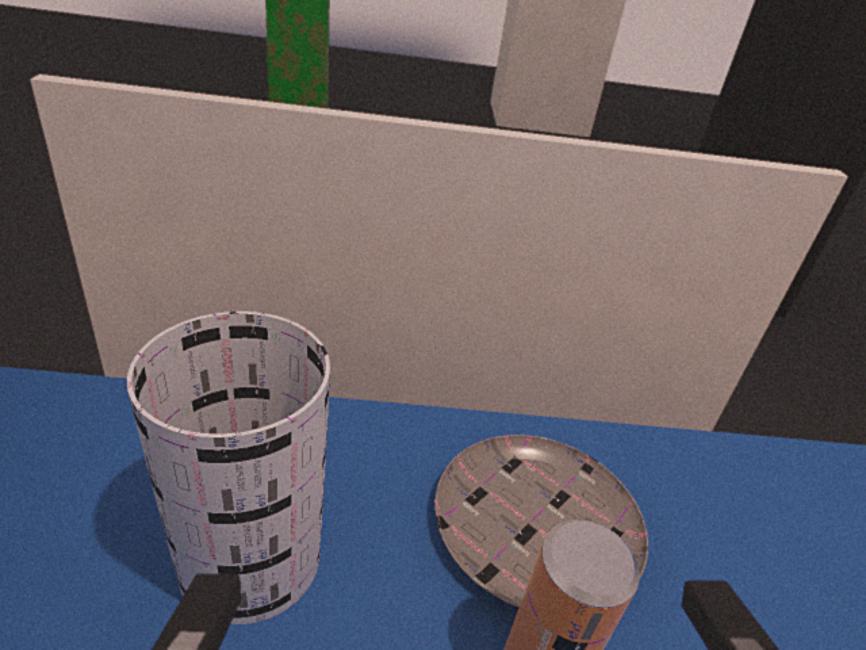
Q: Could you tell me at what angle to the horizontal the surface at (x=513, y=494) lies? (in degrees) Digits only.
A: 0
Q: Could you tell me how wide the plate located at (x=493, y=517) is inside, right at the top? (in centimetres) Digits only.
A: 16.9
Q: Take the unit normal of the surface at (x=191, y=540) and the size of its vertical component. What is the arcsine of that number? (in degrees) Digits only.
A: 1
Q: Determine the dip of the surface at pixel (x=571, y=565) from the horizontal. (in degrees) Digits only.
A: 0
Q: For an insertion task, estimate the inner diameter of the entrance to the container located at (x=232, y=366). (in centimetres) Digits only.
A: 10.4
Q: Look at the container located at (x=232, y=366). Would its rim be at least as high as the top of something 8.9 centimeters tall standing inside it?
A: yes
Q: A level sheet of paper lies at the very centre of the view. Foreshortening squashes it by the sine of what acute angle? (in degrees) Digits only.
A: 35
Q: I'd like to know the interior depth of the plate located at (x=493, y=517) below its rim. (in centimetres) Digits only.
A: 1.3
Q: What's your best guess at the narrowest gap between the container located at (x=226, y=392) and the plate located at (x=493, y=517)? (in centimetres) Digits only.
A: 8.9
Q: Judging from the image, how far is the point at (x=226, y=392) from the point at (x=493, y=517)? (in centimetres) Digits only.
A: 23.5
